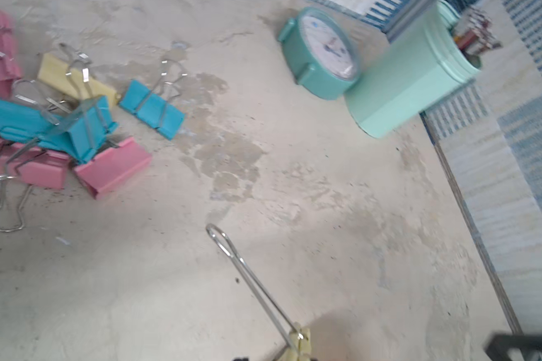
If a banner gradually covered the image from the top down, which of the yellow clip @ (51, 75) or the binder clip @ (114, 164) would be hidden first?
the yellow clip
Which image direction, left or right, takes a centred tool toward the binder clip @ (114, 164)?
left
